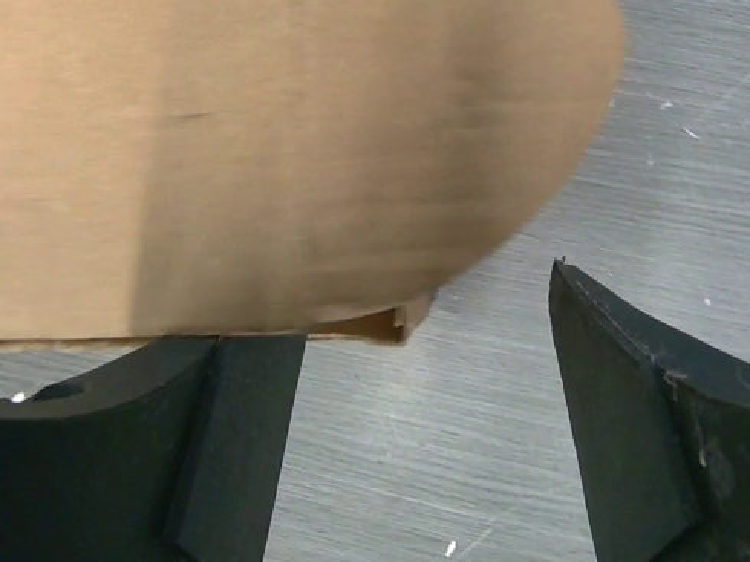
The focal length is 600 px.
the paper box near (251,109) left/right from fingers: Left 0.029 metres.
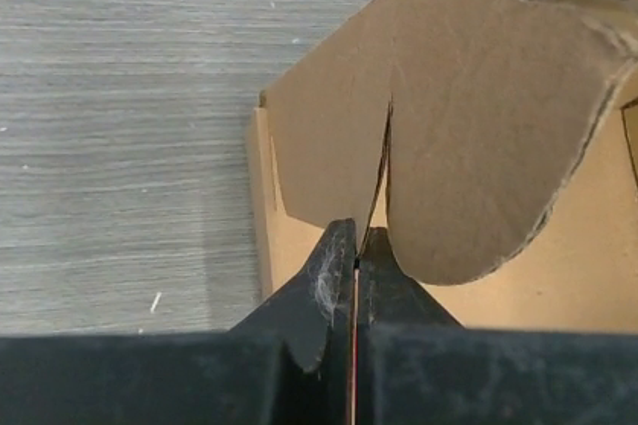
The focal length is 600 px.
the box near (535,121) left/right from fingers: Right 0.029 metres.
